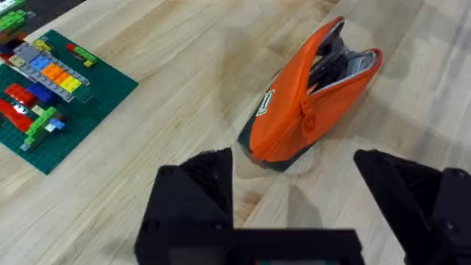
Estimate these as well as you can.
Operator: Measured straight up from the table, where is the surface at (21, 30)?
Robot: It's 8.7 centimetres up.
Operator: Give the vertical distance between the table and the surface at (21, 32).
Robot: Its height is 8.5 centimetres.
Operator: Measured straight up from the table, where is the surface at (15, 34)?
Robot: It's 8.6 centimetres up.
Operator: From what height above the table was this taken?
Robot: It's 33.1 centimetres up.
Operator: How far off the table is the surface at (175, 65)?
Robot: It's 0.0 centimetres up.
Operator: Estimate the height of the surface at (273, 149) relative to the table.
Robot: It's 5.4 centimetres up.
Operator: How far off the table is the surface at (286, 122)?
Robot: It's 8.4 centimetres up.
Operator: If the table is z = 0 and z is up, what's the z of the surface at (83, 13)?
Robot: Its height is 0.0 centimetres.
